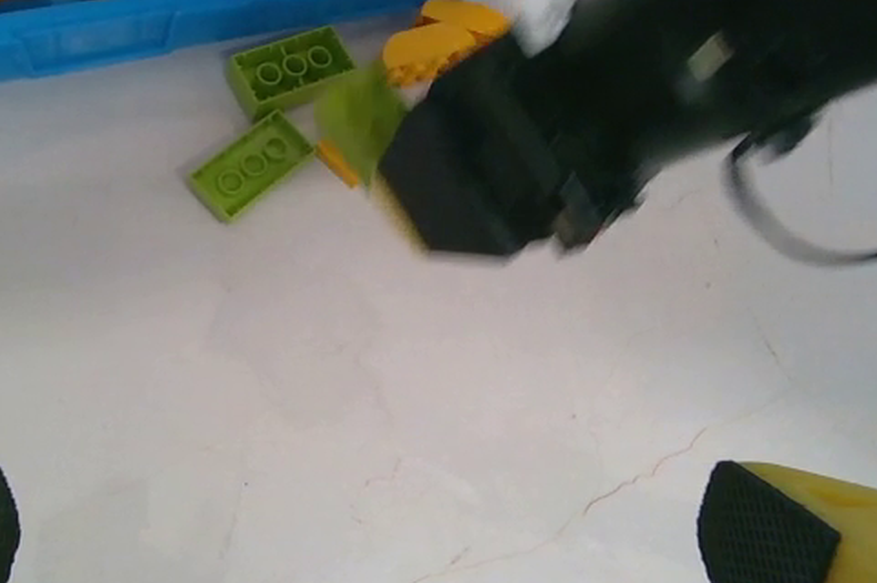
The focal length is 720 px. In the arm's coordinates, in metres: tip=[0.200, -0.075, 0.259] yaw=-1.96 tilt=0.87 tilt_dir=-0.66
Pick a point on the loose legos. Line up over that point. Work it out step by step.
Loose legos: pixel (248, 163)
Going straight down, the gripper lands at: (186, 515)
Error right in the image ≈ 0.018 m
Error up in the image ≈ 0.172 m
Image right, in the arm's axes = (cos(yaw), sin(yaw)) = (cos(-1.96), sin(-1.96)) = (-0.379, -0.925)
Image up, in the arm's axes = (-sin(yaw), cos(yaw)) = (0.925, -0.379)
Move = error right × image right + error up × image up = 0.018 × (-0.379, -0.925) + 0.172 × (0.925, -0.379) = (0.152, -0.082) m
New position = tip + move = (0.200, -0.075) + (0.152, -0.082) = (0.352, -0.157) m
Distance to move = √(0.152² + (-0.082)²) = 0.173 m
Lined up before moving (within 0.02 m)? 0.173 ≥ 0.02, so no
